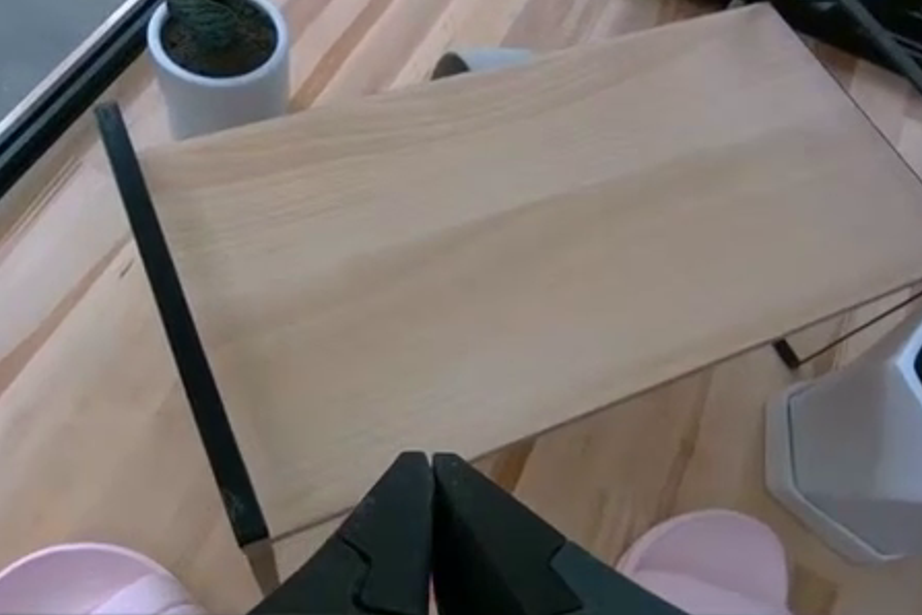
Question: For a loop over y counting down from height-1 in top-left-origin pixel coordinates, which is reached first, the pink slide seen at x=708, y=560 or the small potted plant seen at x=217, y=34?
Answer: the pink slide

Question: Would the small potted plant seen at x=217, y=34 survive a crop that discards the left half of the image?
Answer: no

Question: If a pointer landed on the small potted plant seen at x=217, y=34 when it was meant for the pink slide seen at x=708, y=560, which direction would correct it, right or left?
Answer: right

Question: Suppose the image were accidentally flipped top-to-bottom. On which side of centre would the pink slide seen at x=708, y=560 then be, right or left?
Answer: right

